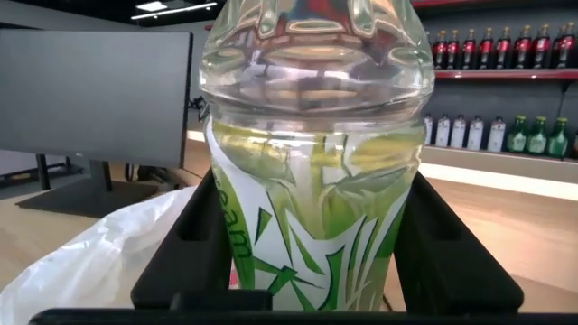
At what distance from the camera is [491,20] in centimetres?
161.9

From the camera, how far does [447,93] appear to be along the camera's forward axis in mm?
1836

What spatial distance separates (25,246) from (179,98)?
0.384 metres

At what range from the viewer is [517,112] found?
5.512ft

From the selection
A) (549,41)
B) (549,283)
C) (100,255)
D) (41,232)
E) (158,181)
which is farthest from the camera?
(549,41)

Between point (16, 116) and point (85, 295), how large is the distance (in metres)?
0.660

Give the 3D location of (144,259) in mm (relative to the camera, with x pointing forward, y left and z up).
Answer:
(327, 161, -108)

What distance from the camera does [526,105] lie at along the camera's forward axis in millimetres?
1654

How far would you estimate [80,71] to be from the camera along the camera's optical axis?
667mm

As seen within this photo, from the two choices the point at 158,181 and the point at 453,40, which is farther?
the point at 453,40

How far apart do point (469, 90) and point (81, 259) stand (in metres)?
2.053

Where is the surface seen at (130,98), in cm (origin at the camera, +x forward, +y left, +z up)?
(66.3, 35.7, 14.5)

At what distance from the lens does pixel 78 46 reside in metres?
0.656

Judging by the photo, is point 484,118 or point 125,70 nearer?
point 125,70

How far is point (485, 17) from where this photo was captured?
64.24 inches

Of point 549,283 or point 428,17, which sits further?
point 428,17

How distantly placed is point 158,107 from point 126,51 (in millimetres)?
146

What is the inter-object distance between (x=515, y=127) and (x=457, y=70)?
1.437ft

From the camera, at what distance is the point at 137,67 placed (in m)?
0.651

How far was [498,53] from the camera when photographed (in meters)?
1.573

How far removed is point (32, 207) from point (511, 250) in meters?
0.930

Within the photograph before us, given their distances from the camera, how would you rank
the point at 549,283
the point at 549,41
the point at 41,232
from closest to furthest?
the point at 549,283
the point at 41,232
the point at 549,41

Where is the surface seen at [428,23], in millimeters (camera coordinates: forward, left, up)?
(1777, -850, 844)
